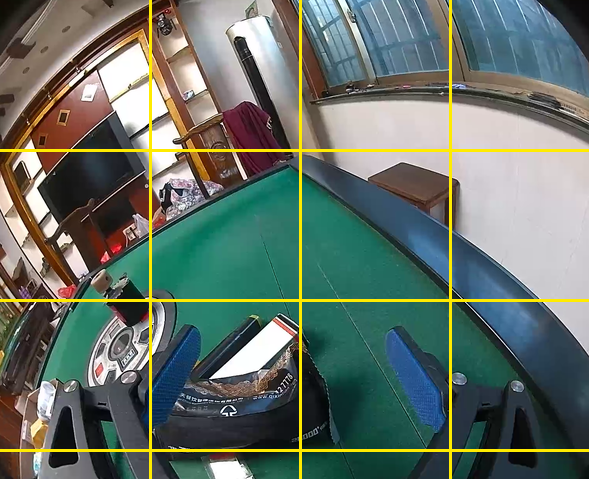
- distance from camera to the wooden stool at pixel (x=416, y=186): 87.8 centimetres
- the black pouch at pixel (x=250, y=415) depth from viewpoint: 9.9 centimetres
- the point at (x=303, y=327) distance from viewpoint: 20.1 centimetres
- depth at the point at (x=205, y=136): 109.1 centimetres
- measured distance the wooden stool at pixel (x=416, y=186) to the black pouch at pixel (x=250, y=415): 99.4 centimetres
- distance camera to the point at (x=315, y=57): 146.3 centimetres
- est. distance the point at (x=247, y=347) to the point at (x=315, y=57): 200.5 centimetres
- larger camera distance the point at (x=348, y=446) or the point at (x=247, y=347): The point at (x=247, y=347)
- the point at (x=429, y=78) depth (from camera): 74.7 centimetres
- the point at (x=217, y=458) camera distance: 11.0 centimetres
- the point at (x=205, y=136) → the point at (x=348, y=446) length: 128.8 centimetres
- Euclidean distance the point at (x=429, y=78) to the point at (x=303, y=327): 113.3 centimetres
